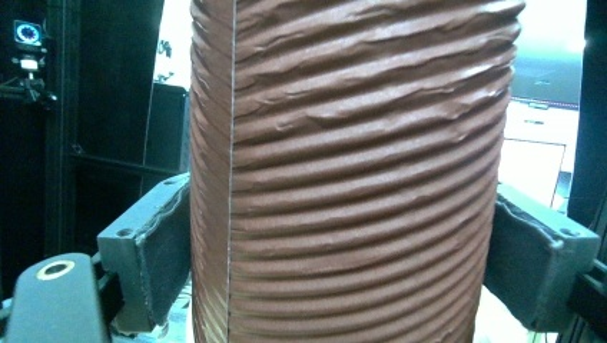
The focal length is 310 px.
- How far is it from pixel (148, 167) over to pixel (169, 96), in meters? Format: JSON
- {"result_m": 0.31}
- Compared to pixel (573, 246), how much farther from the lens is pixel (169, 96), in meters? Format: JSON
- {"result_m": 1.22}
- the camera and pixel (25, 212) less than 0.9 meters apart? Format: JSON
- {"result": false}
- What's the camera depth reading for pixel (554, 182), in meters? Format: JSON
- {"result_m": 1.67}
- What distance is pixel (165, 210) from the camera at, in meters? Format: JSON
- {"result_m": 0.07}
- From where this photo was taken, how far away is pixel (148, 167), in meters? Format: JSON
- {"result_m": 1.26}
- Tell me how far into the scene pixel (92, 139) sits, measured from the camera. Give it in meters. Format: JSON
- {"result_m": 1.28}
